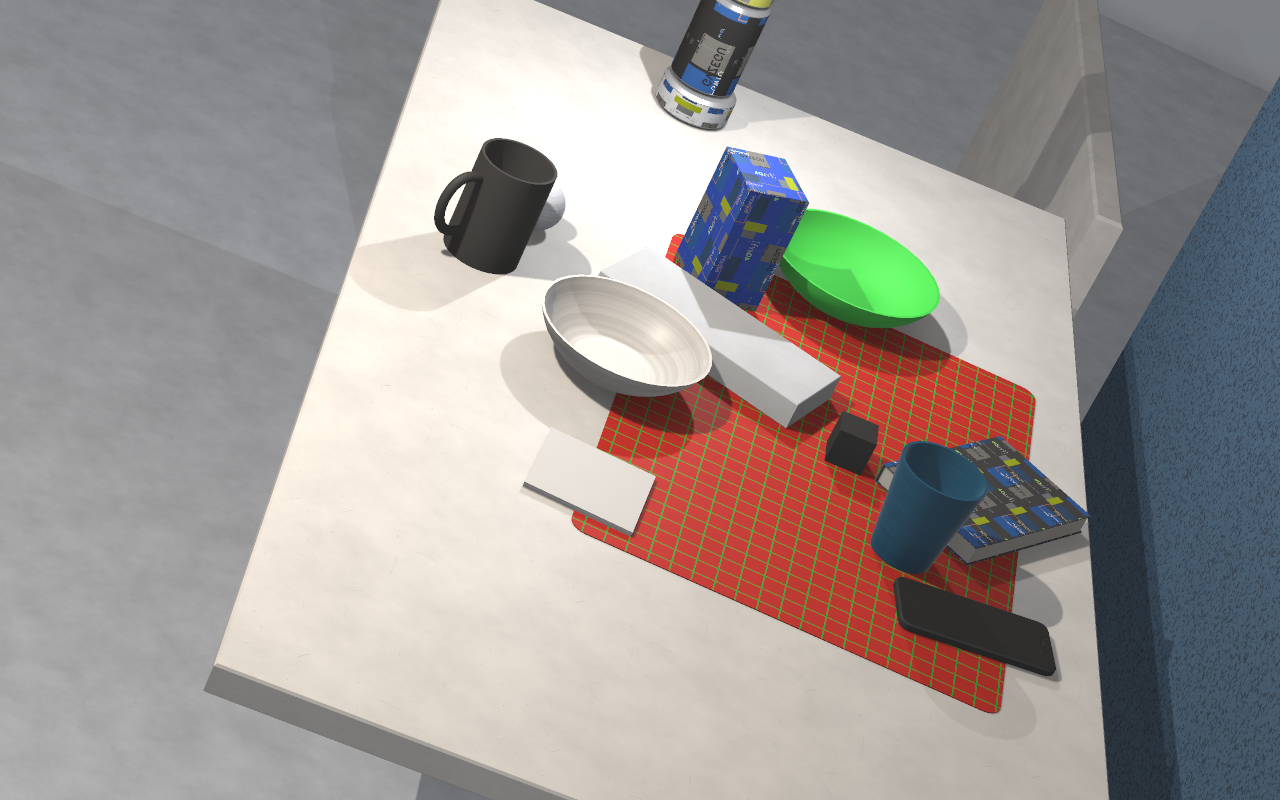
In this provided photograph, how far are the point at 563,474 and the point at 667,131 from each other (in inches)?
29.43

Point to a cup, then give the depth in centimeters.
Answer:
(926, 505), 284.6 centimeters

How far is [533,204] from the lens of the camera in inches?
118.50

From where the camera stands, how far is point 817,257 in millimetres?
3317

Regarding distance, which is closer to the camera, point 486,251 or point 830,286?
point 486,251

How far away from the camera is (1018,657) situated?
2836 millimetres

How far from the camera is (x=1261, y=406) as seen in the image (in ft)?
10.469

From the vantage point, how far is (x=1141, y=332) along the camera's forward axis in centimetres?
371.1

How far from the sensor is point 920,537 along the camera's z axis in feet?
9.406

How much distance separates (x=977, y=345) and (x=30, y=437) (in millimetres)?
1193

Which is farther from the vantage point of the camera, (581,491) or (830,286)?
(830,286)

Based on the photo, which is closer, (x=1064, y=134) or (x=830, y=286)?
(x=830, y=286)

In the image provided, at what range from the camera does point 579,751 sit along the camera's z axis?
2488 millimetres

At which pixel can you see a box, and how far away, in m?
(735, 341), 3.060 m

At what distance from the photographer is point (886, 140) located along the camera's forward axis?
549.2 centimetres

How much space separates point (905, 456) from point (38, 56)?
6.846 feet

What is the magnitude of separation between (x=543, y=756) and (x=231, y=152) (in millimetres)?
2254

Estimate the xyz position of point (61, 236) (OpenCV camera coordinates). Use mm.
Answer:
(-761, -215, 4211)

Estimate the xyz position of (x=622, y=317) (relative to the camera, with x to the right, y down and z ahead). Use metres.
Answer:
(-0.017, -0.078, 3.032)
